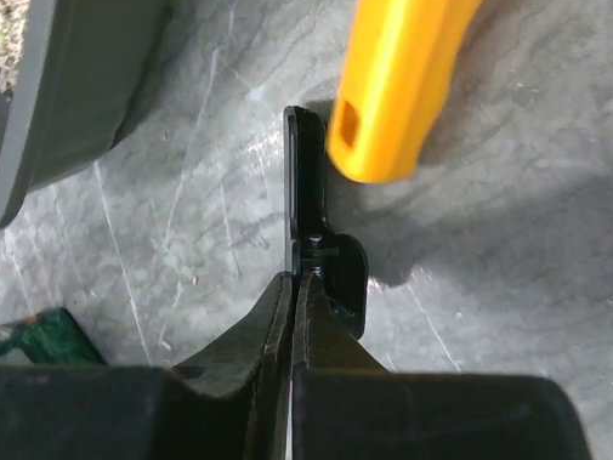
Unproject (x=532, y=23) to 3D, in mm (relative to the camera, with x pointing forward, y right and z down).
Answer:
(119, 58, -53)

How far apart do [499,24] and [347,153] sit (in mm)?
52

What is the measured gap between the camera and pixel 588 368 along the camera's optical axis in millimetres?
141

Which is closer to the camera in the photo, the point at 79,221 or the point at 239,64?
the point at 239,64

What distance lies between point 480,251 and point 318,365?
87 mm

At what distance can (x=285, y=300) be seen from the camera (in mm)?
116

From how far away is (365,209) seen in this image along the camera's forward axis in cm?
16.1

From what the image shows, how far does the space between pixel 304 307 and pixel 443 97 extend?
0.07 meters

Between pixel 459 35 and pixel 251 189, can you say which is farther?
pixel 251 189

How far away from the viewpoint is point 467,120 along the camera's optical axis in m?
0.14

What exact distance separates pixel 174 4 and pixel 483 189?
127 millimetres

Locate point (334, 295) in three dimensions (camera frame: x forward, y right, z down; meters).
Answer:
(0.157, 0.009, 0.022)

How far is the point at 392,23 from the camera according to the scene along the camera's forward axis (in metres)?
0.10

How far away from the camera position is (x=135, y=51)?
16.8 cm

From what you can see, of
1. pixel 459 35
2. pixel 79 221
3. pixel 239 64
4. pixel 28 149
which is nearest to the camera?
pixel 459 35

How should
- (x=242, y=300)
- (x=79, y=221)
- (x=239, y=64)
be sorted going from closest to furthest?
(x=239, y=64)
(x=242, y=300)
(x=79, y=221)

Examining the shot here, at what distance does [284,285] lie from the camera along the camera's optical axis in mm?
129

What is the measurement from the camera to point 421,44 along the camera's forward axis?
108 mm

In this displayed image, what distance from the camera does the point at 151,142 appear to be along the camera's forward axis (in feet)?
0.66

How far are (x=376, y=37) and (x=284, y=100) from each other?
0.06 meters

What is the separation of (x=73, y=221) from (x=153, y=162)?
76mm

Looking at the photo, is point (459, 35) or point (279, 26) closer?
point (459, 35)

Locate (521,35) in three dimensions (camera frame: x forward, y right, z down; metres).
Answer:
(0.121, 0.056, -0.050)
